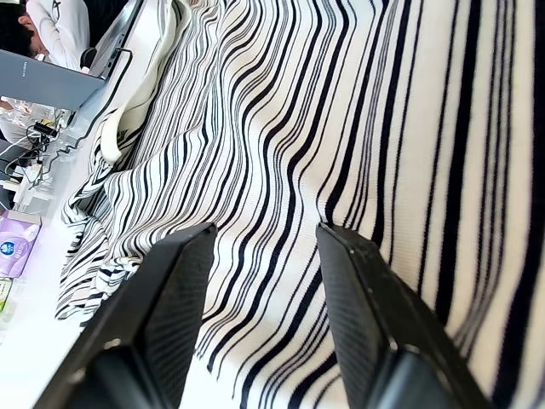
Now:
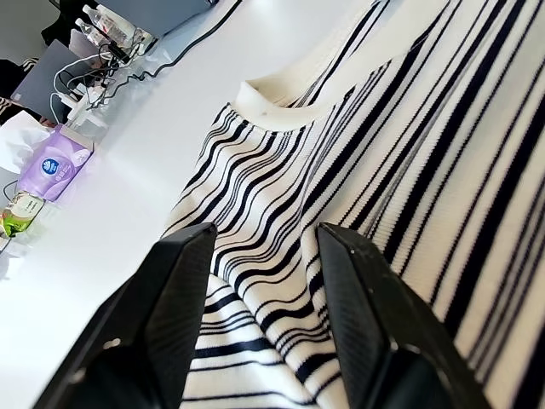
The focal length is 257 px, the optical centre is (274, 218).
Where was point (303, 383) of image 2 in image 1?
moved
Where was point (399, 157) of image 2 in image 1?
moved
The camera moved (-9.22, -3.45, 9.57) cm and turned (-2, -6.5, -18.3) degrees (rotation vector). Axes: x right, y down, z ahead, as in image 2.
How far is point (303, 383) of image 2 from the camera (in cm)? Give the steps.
In image 1: it moved, so can't triangulate
Depth ≈ 7.9 cm
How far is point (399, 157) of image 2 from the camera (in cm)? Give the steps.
In image 1: it moved, so can't triangulate
Depth ≈ 10.3 cm
